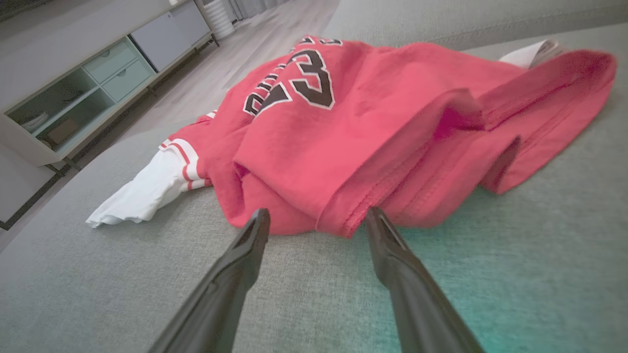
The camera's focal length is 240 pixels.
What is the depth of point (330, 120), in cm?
18.8
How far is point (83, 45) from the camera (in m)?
1.75
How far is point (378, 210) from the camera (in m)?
0.10
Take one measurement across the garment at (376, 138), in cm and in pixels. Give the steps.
Physical size ≈ 35.9 cm
Edges: (181, 129), (562, 148)
Size in pixels = √((562 - 181)² + (148 - 129)²) = 381 px
